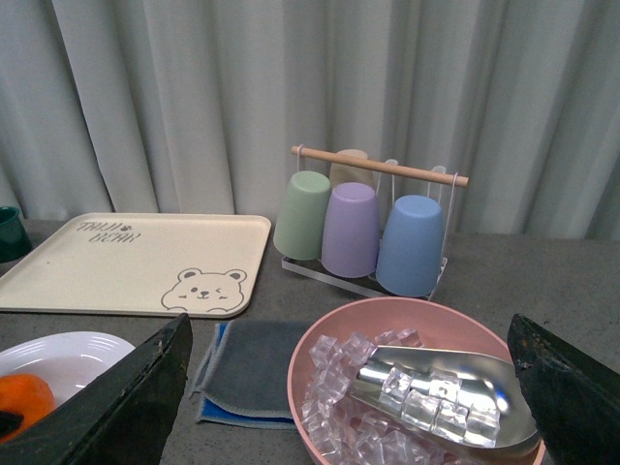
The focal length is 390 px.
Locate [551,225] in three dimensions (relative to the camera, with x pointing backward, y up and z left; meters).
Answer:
(-0.715, 0.022, -0.450)

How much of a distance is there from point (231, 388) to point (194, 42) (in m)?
0.48

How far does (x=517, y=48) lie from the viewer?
581mm

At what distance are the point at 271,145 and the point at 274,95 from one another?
0.276ft

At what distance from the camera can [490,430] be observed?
11.13 inches

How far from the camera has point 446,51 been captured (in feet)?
1.91

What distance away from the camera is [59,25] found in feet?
1.81

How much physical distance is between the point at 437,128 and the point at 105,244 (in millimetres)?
604

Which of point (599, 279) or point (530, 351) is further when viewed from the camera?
point (599, 279)

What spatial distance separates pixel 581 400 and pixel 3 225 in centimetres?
76.7

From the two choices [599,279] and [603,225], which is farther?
[603,225]

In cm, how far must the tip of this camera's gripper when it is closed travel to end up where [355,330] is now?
30.2

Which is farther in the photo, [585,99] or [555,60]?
[585,99]

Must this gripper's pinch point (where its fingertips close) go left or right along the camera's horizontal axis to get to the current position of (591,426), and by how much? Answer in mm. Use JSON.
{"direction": "right", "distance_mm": 46}

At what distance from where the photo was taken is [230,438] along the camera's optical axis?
14.56 inches

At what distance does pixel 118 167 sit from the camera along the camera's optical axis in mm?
675

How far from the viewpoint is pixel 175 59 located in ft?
1.87

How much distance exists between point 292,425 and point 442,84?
1.753 feet

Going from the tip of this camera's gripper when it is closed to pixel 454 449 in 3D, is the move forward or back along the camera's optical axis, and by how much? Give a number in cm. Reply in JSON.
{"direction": "forward", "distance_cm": 18.7}

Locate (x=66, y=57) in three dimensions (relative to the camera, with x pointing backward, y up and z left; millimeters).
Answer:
(-603, 284, 385)

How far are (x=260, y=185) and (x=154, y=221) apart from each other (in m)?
0.22

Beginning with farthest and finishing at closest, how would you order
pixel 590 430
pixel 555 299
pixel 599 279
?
pixel 599 279 → pixel 555 299 → pixel 590 430

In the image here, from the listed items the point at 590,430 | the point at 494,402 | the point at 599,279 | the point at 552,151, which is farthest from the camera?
the point at 552,151

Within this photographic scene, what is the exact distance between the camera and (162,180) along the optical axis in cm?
71.7

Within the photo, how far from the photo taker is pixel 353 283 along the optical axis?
559mm

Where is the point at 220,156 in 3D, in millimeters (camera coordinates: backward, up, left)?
(-672, 141, 157)

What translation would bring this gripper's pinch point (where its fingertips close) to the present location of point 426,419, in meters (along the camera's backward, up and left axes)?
(-0.198, -0.120, -0.083)
